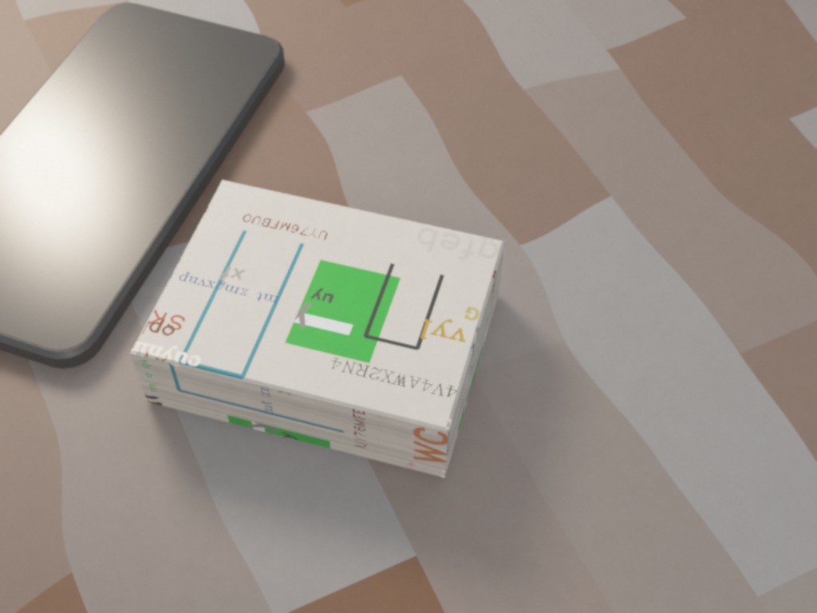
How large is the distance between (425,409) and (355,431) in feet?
0.073

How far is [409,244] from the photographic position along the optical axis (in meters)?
0.308

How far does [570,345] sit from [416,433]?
0.066 metres

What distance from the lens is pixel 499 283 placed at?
0.325 metres

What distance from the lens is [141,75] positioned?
37.7cm

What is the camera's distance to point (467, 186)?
0.358m

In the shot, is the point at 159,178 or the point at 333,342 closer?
the point at 333,342

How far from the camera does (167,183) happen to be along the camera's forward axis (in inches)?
13.62

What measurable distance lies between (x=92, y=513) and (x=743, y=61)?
0.912 feet

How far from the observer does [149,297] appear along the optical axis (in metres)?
0.329

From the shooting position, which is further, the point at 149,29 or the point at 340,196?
the point at 149,29

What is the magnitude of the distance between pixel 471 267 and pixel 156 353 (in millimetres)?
90

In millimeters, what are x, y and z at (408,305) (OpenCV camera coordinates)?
(0, 0, 295)

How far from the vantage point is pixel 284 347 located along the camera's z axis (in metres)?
0.286

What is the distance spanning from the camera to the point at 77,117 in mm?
364

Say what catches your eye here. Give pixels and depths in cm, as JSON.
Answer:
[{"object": "phone", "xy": [116, 169], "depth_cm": 35.0}]

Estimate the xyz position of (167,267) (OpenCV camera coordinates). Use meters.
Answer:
(-0.076, -0.012, 0.336)

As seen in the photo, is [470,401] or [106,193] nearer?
[470,401]
